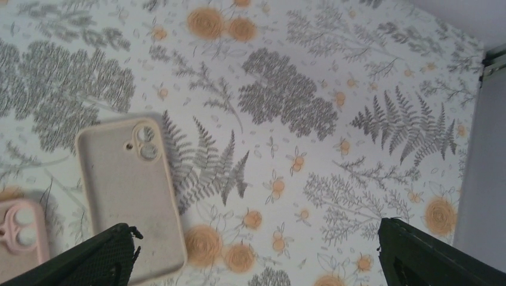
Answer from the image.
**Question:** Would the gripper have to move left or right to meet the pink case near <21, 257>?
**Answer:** Left

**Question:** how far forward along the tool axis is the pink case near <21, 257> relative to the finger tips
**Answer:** 0.079m

